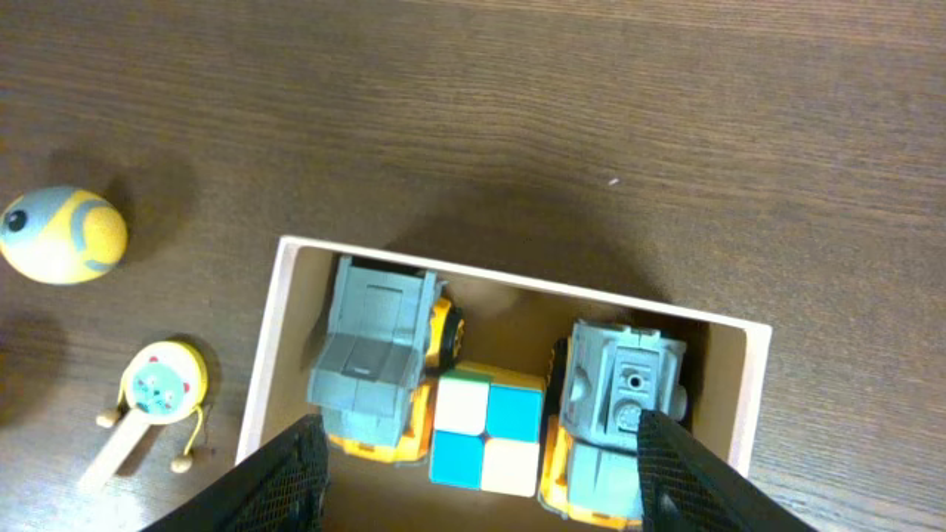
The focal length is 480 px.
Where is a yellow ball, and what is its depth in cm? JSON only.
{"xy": [64, 231], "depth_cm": 26.7}
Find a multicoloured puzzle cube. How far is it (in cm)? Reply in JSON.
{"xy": [488, 415], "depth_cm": 22.7}
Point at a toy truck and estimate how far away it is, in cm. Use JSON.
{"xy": [395, 324], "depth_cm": 22.4}
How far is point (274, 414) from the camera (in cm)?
20.5
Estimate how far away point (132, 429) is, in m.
0.29
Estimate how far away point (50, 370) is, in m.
0.32
